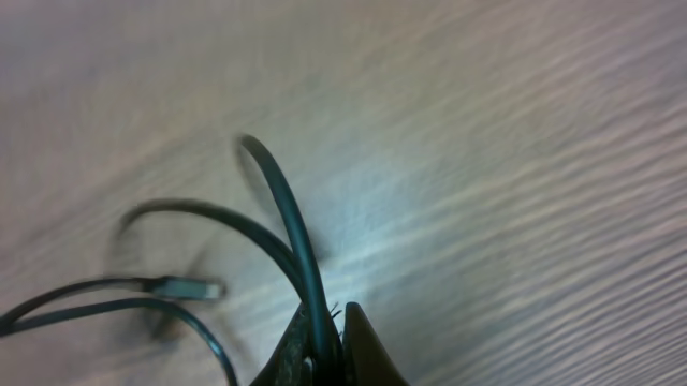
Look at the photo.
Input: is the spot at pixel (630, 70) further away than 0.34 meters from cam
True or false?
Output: false
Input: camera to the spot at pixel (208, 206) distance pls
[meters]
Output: 0.225 meters
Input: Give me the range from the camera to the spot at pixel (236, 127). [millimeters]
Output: 239 millimeters
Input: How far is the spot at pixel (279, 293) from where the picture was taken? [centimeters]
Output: 20.4 centimeters
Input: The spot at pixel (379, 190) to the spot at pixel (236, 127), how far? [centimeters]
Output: 10.8 centimeters
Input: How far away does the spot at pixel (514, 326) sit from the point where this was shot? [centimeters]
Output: 18.6 centimeters
